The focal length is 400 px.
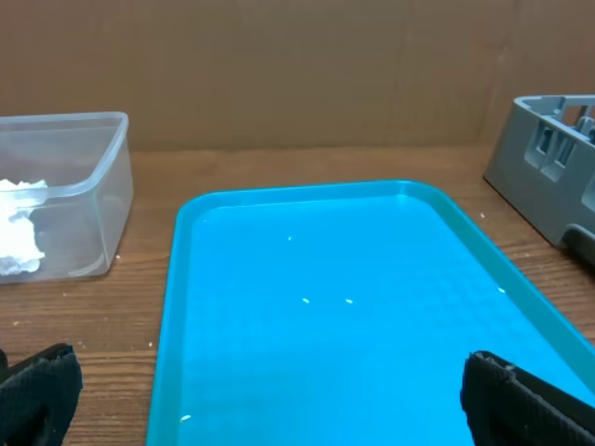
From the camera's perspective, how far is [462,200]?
488 mm

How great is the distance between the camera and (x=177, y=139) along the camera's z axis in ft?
1.922

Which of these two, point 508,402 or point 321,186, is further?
point 321,186

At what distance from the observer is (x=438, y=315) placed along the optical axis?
33.0cm

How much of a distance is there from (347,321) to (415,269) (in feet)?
0.310

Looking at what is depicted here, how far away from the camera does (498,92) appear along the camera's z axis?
0.598 meters

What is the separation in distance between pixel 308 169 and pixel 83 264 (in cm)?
30.9

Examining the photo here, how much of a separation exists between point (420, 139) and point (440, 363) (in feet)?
1.357

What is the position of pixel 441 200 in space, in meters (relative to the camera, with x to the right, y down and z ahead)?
(0.160, -0.026, 0.459)

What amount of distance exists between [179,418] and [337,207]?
11.16 inches

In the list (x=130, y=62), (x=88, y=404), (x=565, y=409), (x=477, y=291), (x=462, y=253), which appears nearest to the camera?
(x=565, y=409)

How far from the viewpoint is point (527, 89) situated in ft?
1.972

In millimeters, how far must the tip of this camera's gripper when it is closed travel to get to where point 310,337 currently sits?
218

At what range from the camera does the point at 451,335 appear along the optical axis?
31.3cm

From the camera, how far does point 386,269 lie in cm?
37.5

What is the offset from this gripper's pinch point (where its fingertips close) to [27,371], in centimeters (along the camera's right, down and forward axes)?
(-4.5, -0.6, -2.2)

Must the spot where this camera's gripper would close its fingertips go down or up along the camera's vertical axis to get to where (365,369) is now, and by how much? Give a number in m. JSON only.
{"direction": "down", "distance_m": 0.069}

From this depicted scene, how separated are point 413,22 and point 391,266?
34.5 cm

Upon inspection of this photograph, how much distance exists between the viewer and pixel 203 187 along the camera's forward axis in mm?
503

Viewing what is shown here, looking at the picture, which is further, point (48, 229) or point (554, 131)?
point (554, 131)

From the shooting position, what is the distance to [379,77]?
566 mm

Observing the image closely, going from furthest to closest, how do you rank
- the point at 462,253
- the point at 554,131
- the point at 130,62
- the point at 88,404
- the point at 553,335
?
the point at 130,62 → the point at 554,131 → the point at 462,253 → the point at 553,335 → the point at 88,404

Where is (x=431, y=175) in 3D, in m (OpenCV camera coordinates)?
(0.176, -0.063, 0.541)

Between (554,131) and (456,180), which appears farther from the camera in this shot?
(456,180)

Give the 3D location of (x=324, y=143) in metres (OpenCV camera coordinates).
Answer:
(0.039, -0.121, 0.613)

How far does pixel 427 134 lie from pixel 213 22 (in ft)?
1.136

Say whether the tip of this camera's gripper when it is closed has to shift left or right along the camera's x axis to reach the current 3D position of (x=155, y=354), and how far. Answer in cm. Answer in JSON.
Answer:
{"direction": "left", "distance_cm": 9.8}
